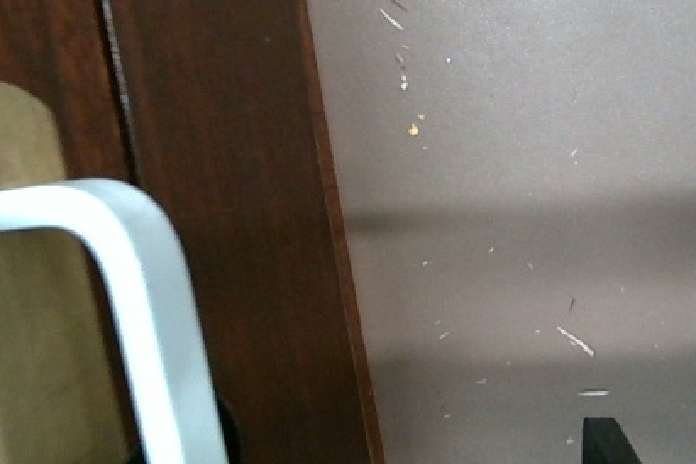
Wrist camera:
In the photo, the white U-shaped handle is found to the left of the gripper.
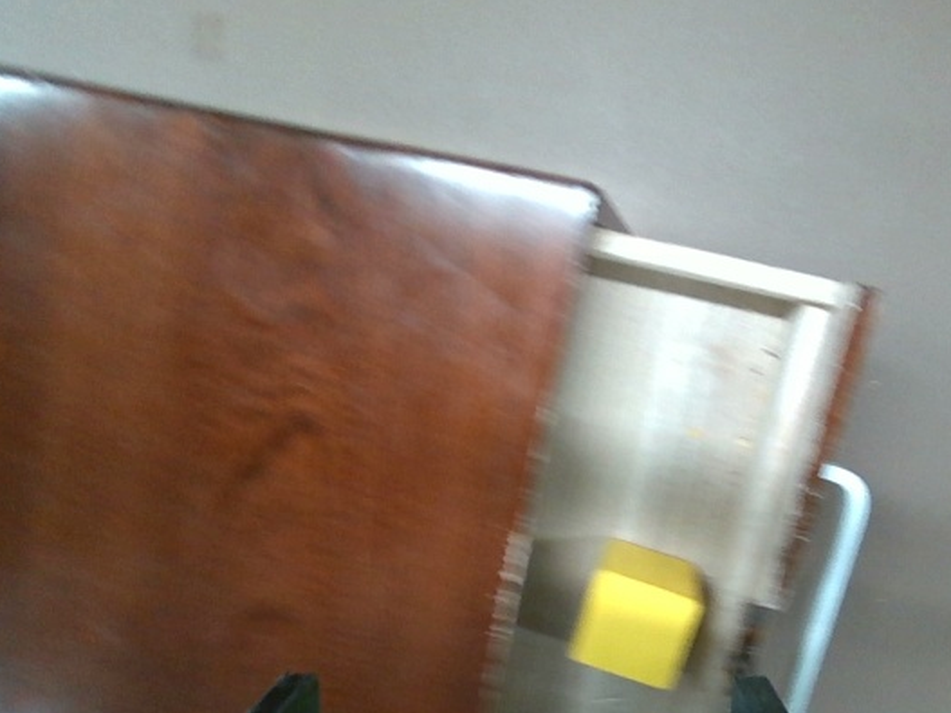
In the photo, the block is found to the right of the gripper.
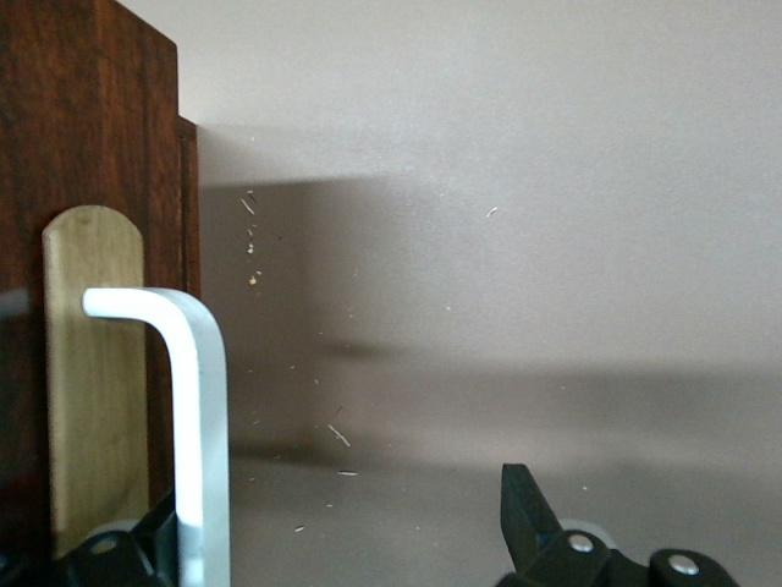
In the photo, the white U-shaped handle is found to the left of the gripper.
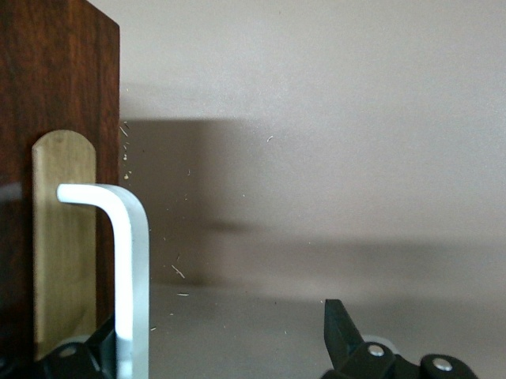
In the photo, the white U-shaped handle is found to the left of the gripper.
